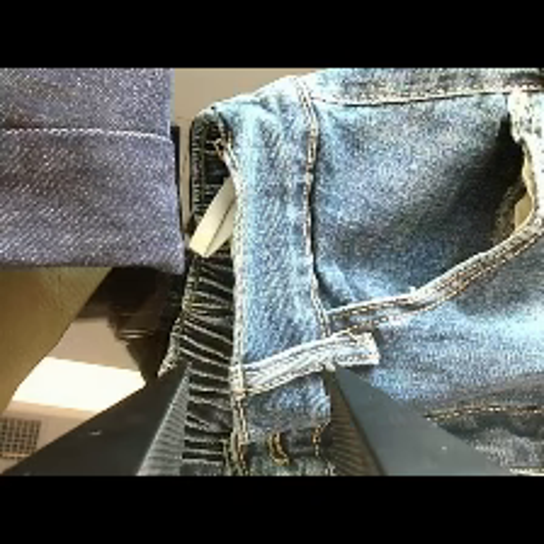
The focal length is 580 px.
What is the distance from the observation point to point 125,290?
9.47 inches

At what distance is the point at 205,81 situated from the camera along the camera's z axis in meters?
0.233

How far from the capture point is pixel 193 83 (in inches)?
9.15
